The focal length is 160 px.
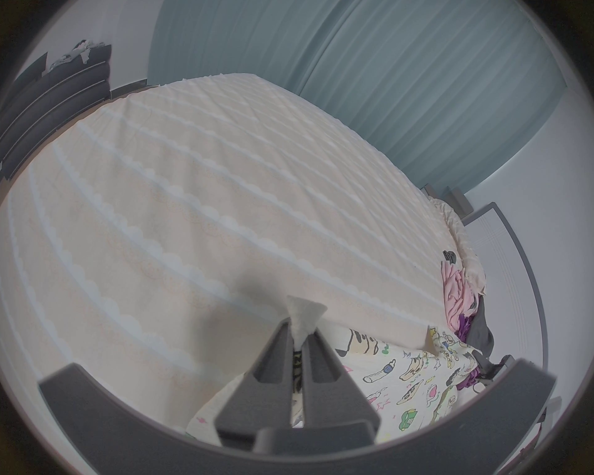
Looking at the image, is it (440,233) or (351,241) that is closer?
(351,241)

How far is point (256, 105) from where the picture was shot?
0.416 metres

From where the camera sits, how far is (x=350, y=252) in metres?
0.270

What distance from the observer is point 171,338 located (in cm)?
10.7

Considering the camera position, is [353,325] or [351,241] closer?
[353,325]

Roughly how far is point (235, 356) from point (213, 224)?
147mm

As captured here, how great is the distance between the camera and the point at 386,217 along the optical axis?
411 millimetres

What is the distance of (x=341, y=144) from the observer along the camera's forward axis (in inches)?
21.28

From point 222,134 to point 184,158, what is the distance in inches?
4.37

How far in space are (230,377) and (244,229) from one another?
166 mm

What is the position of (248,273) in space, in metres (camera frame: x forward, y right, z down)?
(0.174, -0.055, 0.041)

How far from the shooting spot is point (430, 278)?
388 mm

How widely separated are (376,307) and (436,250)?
1.740 feet

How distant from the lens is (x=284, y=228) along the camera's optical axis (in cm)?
22.9

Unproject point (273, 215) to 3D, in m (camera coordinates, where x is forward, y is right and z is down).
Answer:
(0.232, -0.034, -0.031)

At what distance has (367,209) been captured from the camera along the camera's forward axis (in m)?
0.372

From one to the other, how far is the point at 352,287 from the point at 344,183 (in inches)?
10.19

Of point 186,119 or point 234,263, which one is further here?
point 186,119

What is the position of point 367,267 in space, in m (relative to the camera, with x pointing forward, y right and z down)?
(0.274, 0.126, 0.053)

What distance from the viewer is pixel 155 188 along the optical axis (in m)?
0.164

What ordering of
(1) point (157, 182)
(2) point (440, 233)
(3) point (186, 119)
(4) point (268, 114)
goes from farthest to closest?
(2) point (440, 233) → (4) point (268, 114) → (3) point (186, 119) → (1) point (157, 182)

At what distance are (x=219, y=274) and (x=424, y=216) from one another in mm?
866

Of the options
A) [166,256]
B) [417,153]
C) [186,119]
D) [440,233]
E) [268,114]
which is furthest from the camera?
[417,153]
